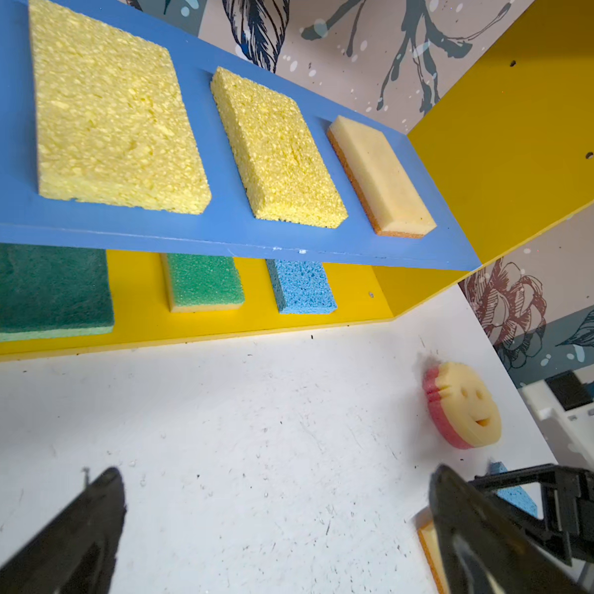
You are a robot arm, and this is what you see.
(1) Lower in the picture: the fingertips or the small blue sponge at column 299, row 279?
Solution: The fingertips
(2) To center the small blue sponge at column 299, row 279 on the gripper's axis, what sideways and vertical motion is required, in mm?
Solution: Right: 27mm, down: 76mm
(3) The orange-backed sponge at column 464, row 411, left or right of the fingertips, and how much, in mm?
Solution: Right: 241mm
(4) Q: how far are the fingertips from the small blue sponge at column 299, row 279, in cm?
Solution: 30cm
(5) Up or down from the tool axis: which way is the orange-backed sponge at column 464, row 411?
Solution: Down
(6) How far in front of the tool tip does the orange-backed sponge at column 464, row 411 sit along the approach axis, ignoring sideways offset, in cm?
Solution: 25cm
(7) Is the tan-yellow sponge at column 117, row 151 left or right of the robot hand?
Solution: Left
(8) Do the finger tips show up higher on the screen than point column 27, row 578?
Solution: Yes
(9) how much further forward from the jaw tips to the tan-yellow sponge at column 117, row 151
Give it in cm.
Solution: 11cm
